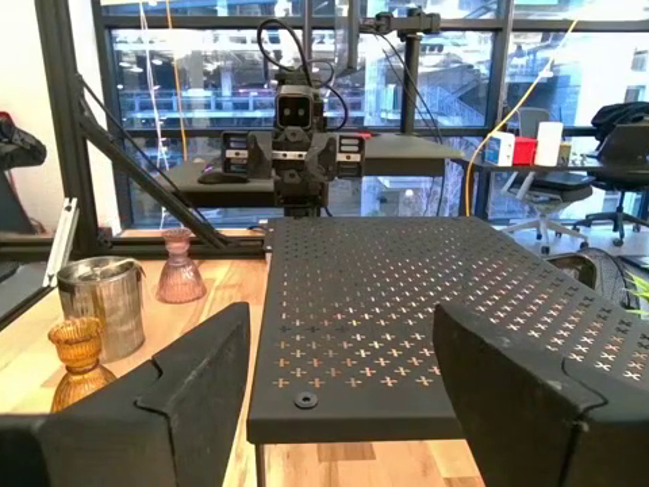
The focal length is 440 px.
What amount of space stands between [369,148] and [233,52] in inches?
90.84

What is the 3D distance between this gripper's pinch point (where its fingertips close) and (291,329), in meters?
0.137

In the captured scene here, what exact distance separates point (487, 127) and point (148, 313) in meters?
3.569

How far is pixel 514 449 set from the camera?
7.5 centimetres

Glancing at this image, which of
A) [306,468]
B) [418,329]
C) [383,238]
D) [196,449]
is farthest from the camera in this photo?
[383,238]

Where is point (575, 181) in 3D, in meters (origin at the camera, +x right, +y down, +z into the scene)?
(1.677, -0.412, 2.981)

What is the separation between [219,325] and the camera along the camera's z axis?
0.089 metres

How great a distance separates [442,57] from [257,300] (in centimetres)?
341.0

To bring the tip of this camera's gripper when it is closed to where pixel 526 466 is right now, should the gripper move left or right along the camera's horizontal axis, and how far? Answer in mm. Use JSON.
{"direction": "right", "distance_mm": 26}

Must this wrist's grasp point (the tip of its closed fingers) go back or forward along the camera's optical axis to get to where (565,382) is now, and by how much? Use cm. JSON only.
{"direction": "back", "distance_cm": 4.2}

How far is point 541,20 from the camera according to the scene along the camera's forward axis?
11.129 feet

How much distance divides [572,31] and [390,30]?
2969mm

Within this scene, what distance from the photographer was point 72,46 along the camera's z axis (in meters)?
0.641

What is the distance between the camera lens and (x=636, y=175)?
263.7 centimetres

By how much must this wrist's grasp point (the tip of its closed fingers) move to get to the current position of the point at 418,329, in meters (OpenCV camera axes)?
(0.046, 0.029, 0.137)

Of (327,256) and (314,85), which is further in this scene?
(314,85)

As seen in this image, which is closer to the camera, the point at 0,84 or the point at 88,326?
the point at 88,326

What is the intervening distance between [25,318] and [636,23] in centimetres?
438.5

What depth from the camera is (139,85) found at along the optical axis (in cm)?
308.1

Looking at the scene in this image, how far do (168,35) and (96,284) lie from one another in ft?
10.155

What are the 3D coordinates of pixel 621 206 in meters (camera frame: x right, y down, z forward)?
(2.314, -0.291, 3.482)

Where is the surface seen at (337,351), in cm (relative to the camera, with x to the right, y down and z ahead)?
(0.6, 5.4, 22.2)

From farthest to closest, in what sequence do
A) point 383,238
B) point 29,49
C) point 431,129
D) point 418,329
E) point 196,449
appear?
point 431,129
point 29,49
point 383,238
point 418,329
point 196,449

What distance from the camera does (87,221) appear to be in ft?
2.338

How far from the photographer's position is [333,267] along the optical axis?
33.7 cm

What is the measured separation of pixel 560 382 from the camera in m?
0.067

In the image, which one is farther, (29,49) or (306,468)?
(29,49)
